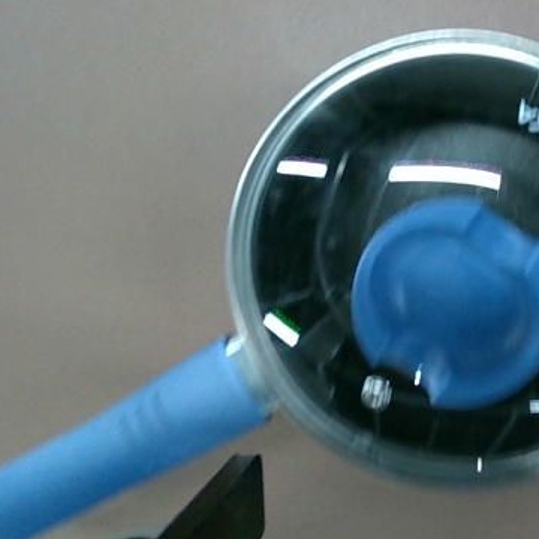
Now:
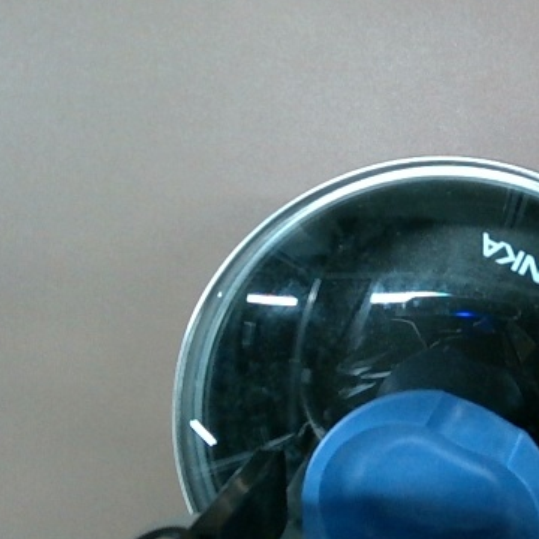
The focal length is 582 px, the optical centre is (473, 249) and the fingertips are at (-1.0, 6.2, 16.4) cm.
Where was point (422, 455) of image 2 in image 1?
[454, 258]
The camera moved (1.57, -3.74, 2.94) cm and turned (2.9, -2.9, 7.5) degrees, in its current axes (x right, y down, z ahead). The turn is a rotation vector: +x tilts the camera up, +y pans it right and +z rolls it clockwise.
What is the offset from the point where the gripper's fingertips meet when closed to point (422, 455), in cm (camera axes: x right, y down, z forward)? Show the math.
In image 1: (454, 258)
Lens distortion: small
Without the rotation = (454, 258) rotated by (-2.9, 2.9, -7.5) degrees = (487, 288)
Disparity in y = 288 - 455 = -167 px
Pixels from centre = 288 - 249 = 39 px
Depth = (focal length * move down - pixels from centre * move ahead) / disparity = (582 * (-3.74) - 39 * 2.94) / (-167) = (-2176.68 - 114.66) / (-167) = -2291.34 / (-167) = 13.7 cm
Right of the camera = (x - centre x) * depth / focal length = (422 - 473) * 13.7 / 582 = -1.2 cm
Down from the camera = (y - centre y) * depth / focal length = (455 - 249) * 13.7 / 582 = 4.8 cm
From the fingertips = (right, down, depth) - fingertips = (-1.2, 4.8, 13.7) - (-1.0, 6.2, 16.4) = (-0.2, -1.4, -2.7) cm
Would closing now pinch that exact spot? maybe
